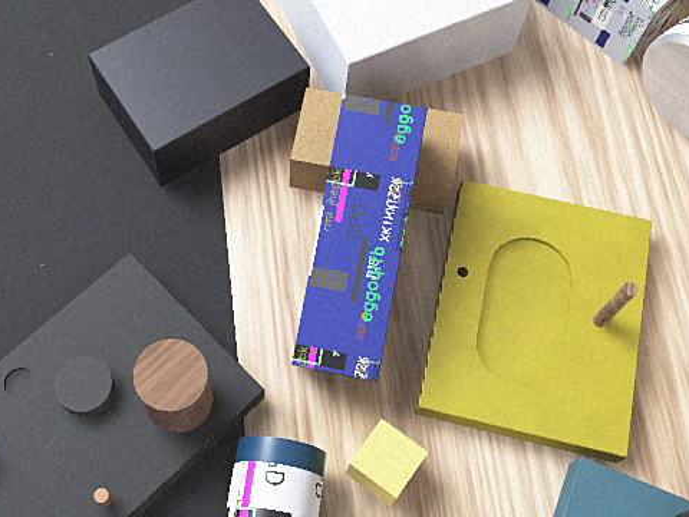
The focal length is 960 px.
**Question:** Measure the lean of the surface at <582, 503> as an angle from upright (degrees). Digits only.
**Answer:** 90

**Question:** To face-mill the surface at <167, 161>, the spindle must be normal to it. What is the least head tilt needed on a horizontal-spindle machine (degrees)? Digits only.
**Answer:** 0

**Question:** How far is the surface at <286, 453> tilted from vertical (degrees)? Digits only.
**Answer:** 83

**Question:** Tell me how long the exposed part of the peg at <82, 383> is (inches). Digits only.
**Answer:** 0.5

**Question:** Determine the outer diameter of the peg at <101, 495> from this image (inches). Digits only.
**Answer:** 0.3

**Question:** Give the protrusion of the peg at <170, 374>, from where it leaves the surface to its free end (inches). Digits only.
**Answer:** 2.2

